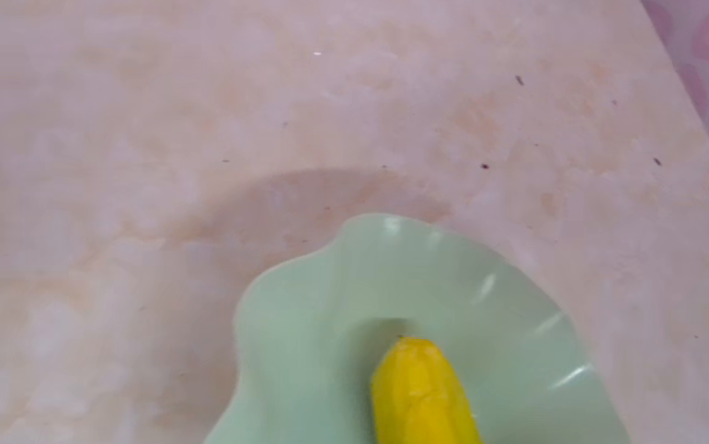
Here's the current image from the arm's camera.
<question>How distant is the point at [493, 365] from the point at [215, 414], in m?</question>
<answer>about 0.154 m</answer>
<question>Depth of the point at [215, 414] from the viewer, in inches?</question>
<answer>about 11.7 in</answer>
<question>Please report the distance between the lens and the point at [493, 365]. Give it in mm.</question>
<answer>about 353 mm</answer>
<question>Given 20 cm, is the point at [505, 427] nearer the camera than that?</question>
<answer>no</answer>
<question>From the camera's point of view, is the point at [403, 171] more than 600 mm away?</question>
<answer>no</answer>
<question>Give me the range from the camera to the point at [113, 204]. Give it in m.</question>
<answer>about 0.308 m</answer>
